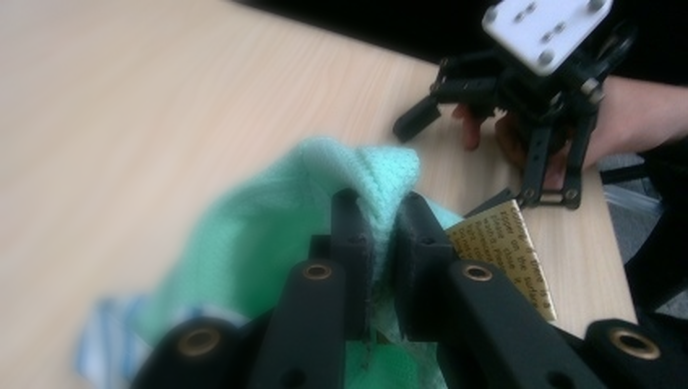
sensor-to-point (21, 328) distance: 16.8 centimetres.
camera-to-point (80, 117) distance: 25.7 centimetres.
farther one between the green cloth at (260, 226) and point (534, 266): The green cloth at (260, 226).
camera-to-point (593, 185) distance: 30.6 centimetres.
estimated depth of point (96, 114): 26.2 centimetres.
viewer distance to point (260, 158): 26.3 centimetres.
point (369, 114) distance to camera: 31.8 centimetres.
